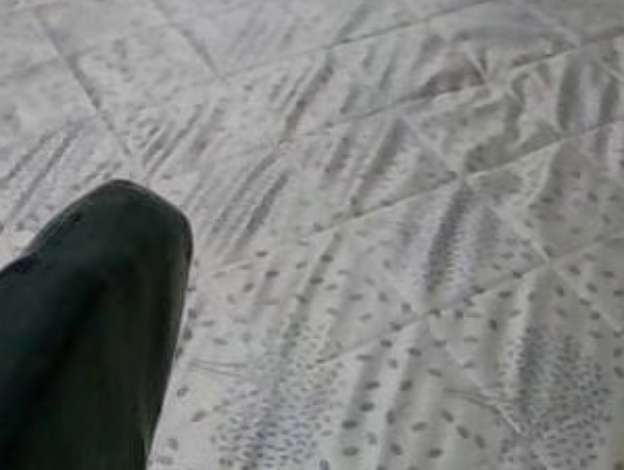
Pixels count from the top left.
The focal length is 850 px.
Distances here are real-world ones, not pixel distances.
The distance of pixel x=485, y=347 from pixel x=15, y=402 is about 47 cm.
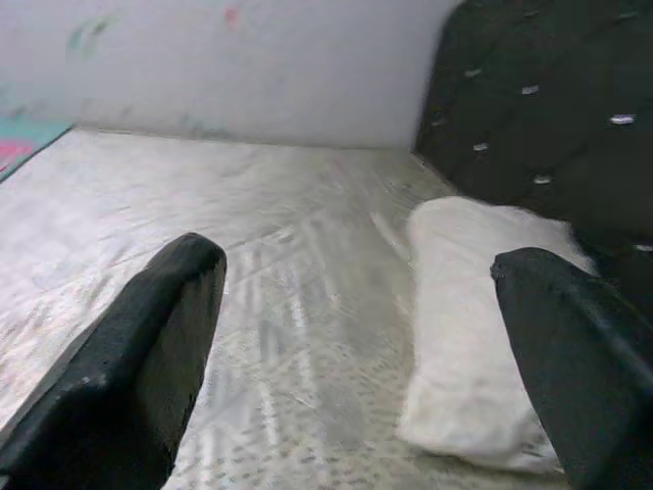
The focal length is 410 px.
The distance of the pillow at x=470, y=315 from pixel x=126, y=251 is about 66 cm.
